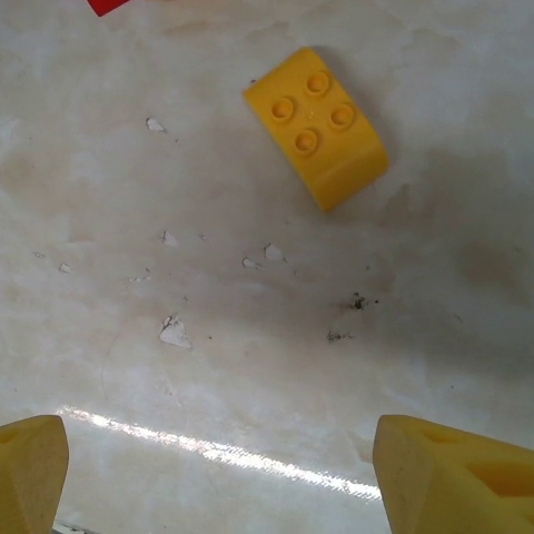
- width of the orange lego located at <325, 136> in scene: 31 millimeters.
